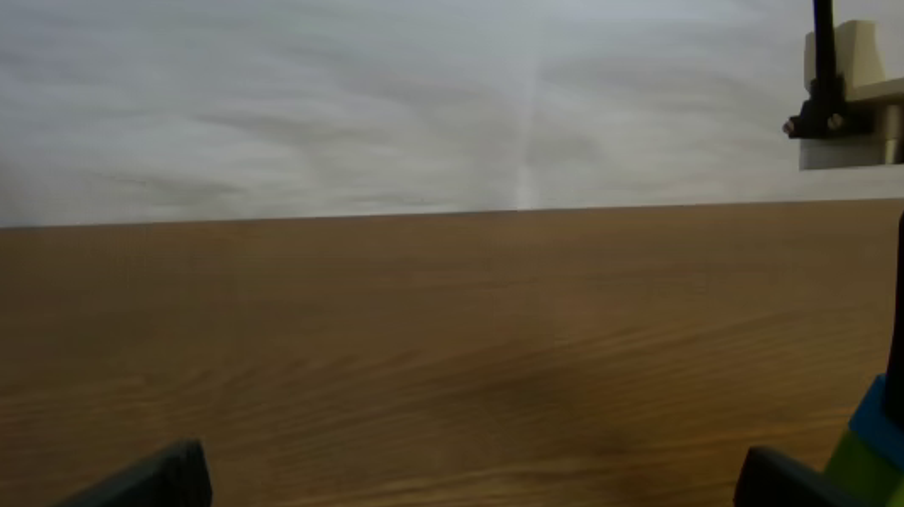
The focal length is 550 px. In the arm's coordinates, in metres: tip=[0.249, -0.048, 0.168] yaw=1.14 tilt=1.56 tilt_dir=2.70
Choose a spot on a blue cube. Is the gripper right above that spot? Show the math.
Blue cube: at (892, 431)
Where the gripper would land: below the picture
Offset right in the picture ≈ 0.168 m
Offset up in the picture ≈ 0.102 m
Picture right, in the arm's axes = (cos(yaw), sin(yaw)) = (cos(1.14), sin(1.14)) = (0.418, 0.909)
Picture up, in the arm's axes = (-sin(yaw), cos(yaw)) = (-0.909, 0.418)
Move = offset right × picture right + offset up × picture up = 0.168 × (0.418, 0.909) + 0.102 × (-0.909, 0.418) = (-0.022, 0.195) m
Target = tip + move = (0.249, -0.048) + (-0.022, 0.195) = (0.227, 0.147) m
Length of the move = √((-0.022)² + 0.195²) = 0.196 m
Lined up (within 0.02 m)? 0.196 ≥ 0.02, so no
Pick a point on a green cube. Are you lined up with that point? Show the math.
Green cube: at (872, 472)
Where the gripper would land: below the picture
Offset right in the picture ≈ 0.168 m
Offset up in the picture ≈ 0.101 m
Picture right, in the arm's axes = (cos(yaw), sin(yaw)) = (cos(1.14), sin(1.14)) = (0.418, 0.909)
Picture up, in the arm's axes = (-sin(yaw), cos(yaw)) = (-0.909, 0.418)
Move = offset right × picture right + offset up × picture up = 0.168 × (0.418, 0.909) + 0.101 × (-0.909, 0.418) = (-0.022, 0.195) m
Target = tip + move = (0.249, -0.048) + (-0.022, 0.195) = (0.227, 0.147) m
Length of the move = √((-0.022)² + 0.195²) = 0.196 m
Lined up (within 0.02 m)? 0.196 ≥ 0.02, so no
